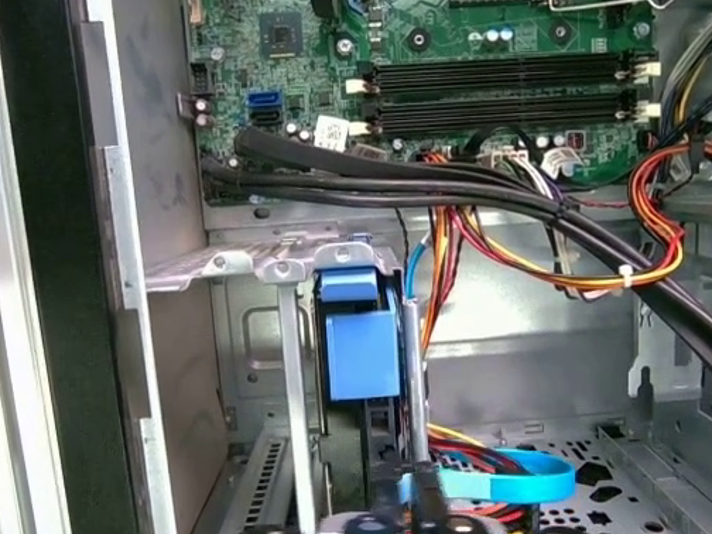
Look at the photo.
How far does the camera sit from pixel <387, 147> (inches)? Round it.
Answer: 12 inches
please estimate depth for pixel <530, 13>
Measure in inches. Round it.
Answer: 11 inches
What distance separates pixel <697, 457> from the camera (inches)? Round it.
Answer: 11 inches
